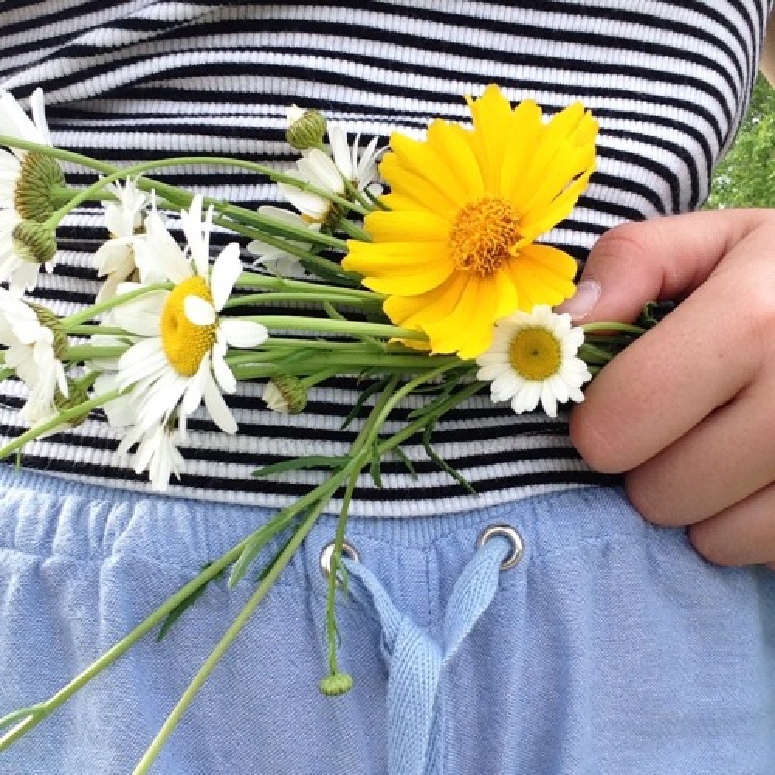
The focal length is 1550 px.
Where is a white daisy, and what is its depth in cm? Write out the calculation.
Location: (182, 327)
Endpoints: (182, 433), (197, 197)
Size in pixels = √((197 − 182)² + (433 − 197)²) = 236 px
True size ≈ 4.5 cm
Depth = focal length × true size ÷ size in pixels = 1550 × 4.5 ÷ 236 = 29.6 cm
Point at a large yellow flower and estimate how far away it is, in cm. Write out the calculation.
Location: (475, 219)
Endpoints: (400, 324), (574, 104)
Size in pixels = √((574 − 400)² + (324 − 104)²) = 280 px
True size ≈ 5.8 cm
Depth = focal length × true size ÷ size in pixels = 1550 × 5.8 ÷ 280 = 32.1 cm
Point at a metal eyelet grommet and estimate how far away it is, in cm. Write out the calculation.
Location: (510, 537)
Endpoints: (487, 527), (521, 558)
Size in pixels = √((521 − 487)² + (558 − 527)²) = 46 px
True size ≈ 1.1 cm
Depth = focal length × true size ÷ size in pixels = 1550 × 1.1 ÷ 46 = 37.1 cm
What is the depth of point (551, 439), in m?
0.387
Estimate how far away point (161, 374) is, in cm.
29.6
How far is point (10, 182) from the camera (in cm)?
31.6
